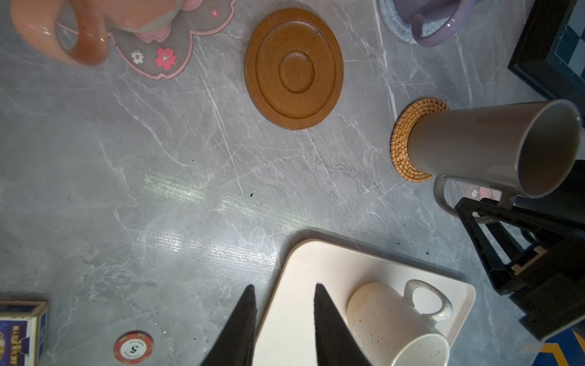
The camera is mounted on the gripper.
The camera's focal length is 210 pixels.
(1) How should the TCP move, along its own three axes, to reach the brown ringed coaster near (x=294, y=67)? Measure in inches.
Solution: It's 0.5 in right, 3.5 in up and 7.3 in forward.
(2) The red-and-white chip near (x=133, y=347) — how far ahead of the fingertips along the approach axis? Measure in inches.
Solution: Looks like 2.9 in.
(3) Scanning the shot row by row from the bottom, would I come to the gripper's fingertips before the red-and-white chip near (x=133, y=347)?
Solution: No.
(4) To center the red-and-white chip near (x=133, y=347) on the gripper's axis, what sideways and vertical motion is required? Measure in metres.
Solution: In gripper coordinates, pointing the fingers straight at the red-and-white chip near (x=133, y=347) calls for a shift of 0.175 m left and 0.183 m down.
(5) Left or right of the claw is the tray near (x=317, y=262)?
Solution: That's right.
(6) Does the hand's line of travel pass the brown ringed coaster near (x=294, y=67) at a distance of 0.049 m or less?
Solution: No.
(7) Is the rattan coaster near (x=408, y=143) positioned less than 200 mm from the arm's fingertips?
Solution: No.
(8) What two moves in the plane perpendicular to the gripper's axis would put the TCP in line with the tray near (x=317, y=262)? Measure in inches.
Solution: In the gripper frame, pointing the fingers straight at the tray near (x=317, y=262) calls for a shift of 1.8 in right and 5.2 in down.
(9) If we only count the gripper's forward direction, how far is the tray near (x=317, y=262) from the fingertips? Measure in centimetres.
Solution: Still 14.1 cm.
